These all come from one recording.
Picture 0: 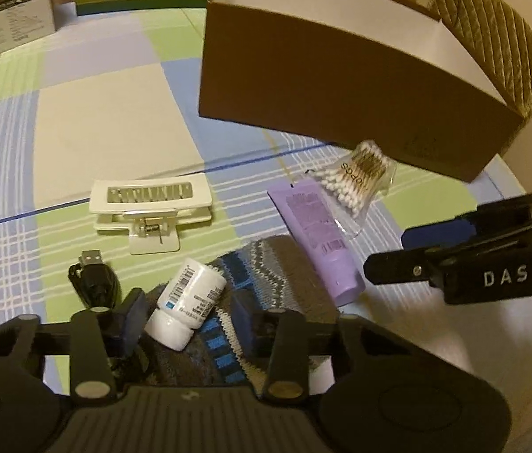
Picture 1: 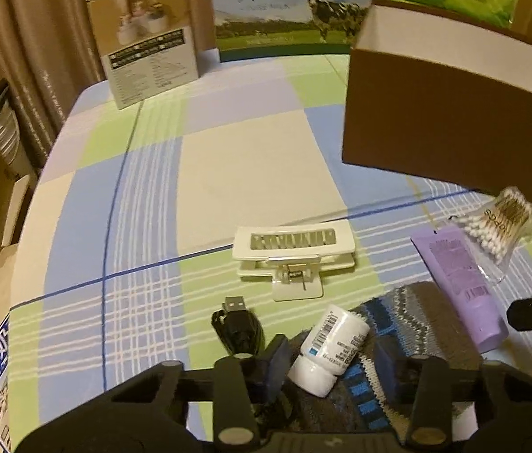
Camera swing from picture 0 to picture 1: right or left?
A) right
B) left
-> B) left
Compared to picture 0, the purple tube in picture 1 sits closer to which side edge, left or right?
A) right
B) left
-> A) right
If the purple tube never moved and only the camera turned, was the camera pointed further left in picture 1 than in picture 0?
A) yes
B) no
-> A) yes
